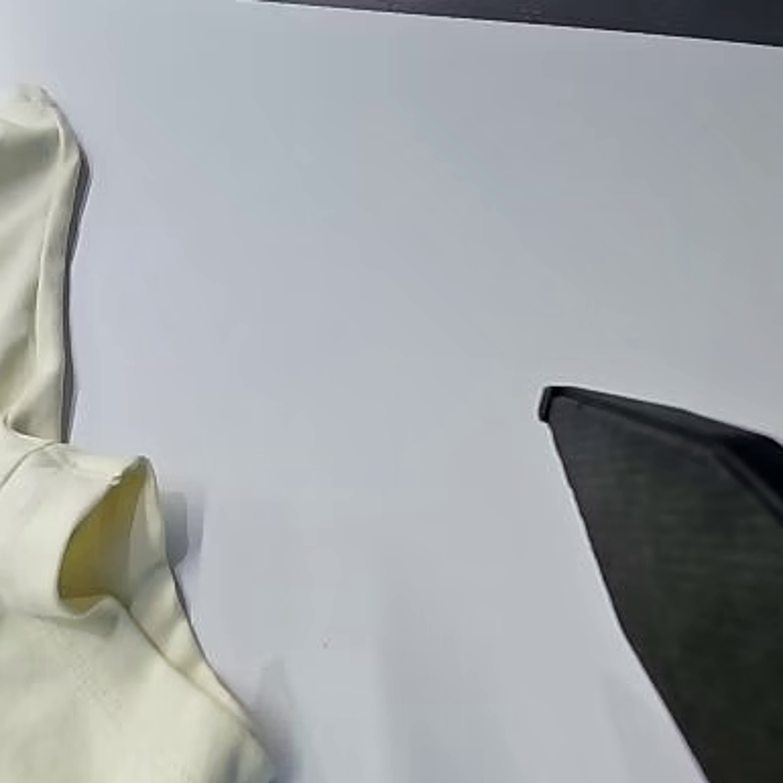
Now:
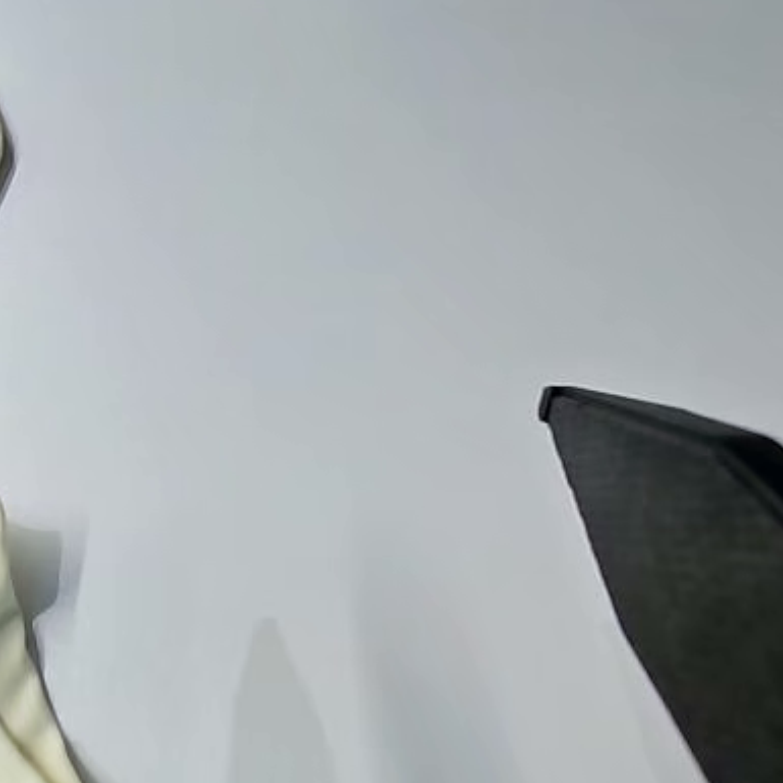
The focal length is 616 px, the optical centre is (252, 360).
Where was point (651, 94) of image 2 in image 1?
[655, 186]
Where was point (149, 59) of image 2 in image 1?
[167, 111]
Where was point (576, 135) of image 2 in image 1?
[576, 222]
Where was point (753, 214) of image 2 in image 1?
[743, 320]
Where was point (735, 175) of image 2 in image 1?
[729, 277]
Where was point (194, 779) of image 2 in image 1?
out of view
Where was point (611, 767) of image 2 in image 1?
out of view
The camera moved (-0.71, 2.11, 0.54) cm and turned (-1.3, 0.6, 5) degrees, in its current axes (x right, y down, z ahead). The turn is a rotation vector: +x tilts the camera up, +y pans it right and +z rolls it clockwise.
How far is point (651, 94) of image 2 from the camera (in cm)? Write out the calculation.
In image 1: (655, 186)
Lens distortion: small
With the camera's turn undone = (655, 186) rotated by (1.3, -0.6, -5) degrees = (631, 138)
Parallax in y = 138 - 94 = 44 px
Pixels from centre = 138 - 360 = -222 px
Depth = (focal length * move down - pixels from centre * move ahead) / parallax = (616 * 2.11 - (-222) * 0.54) / 44 = (1299.76 - (-119.88)) / 44 = 1419.64 / 44 = 32.3 cm
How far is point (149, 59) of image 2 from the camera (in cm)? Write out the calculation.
In image 1: (167, 111)
Lens distortion: small
With the camera's turn undone = (167, 111) rotated by (1.3, -0.6, -5) degrees = (137, 103)
Parallax in y = 103 - 59 = 44 px
Pixels from centre = 103 - 360 = -257 px
Depth = (focal length * move down - pixels from centre * move ahead) / parallax = (616 * 2.11 - (-257) * 0.54) / 44 = (1299.76 - (-138.78)) / 44 = 1438.54 / 44 = 32.7 cm
